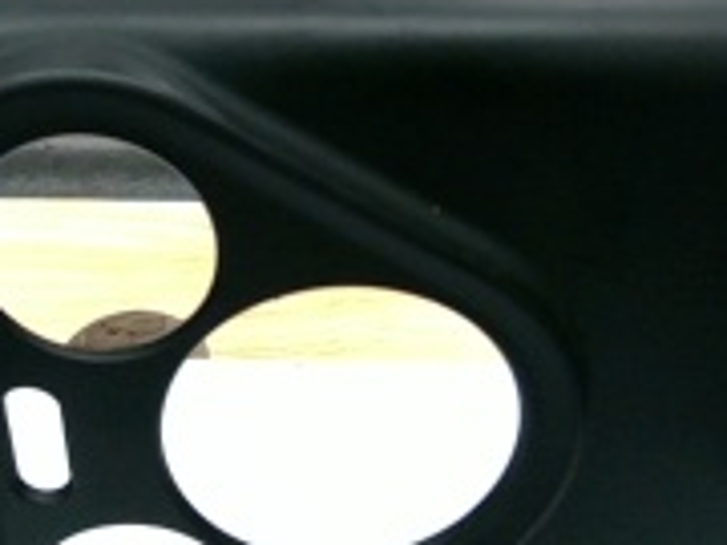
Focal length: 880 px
point-to-point distance pixel (54, 369)–the dark phone case seen at (385, 377): 193 mm
pixel (418, 272) / pixel (648, 413) distance: 25 mm
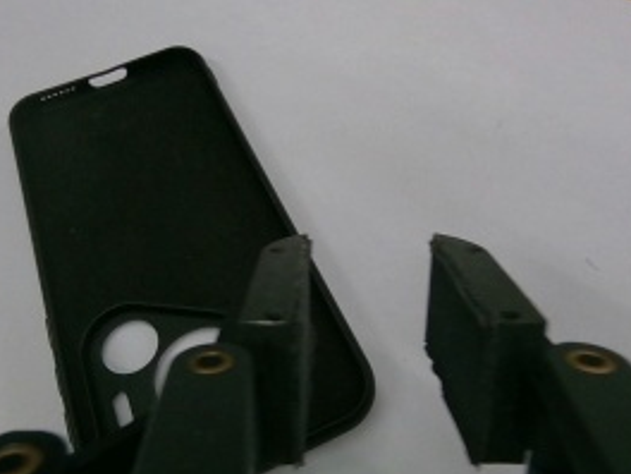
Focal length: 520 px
point-to-point distance the black phone case seen at (168, 257)–pixel (472, 51): 148 mm
pixel (378, 231) / pixel (625, 377) distance: 112 mm
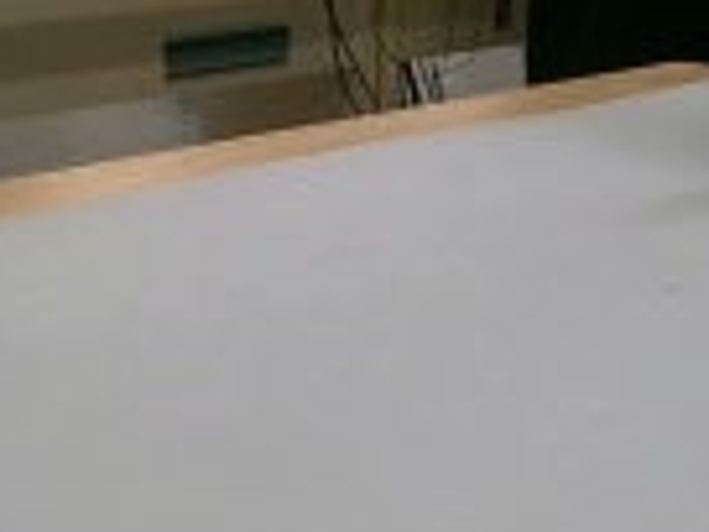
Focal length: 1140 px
point-to-point distance pixel (393, 404)–pixel (231, 435): 52 mm
pixel (195, 112) / pixel (544, 28) distance: 560 mm
